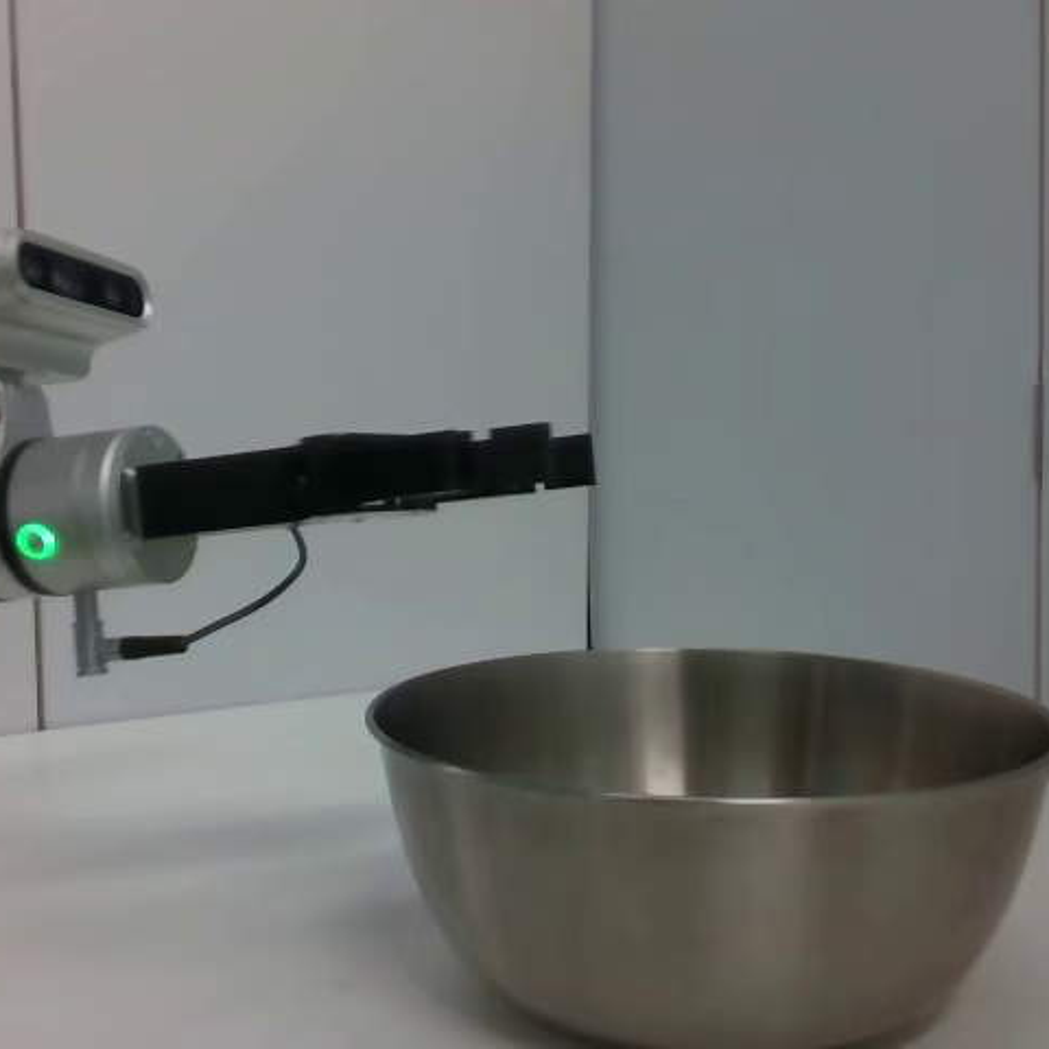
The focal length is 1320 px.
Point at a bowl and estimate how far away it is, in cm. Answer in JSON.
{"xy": [682, 851], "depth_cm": 33.9}
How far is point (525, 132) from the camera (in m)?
0.959
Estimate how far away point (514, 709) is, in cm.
51.9
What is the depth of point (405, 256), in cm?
92.2
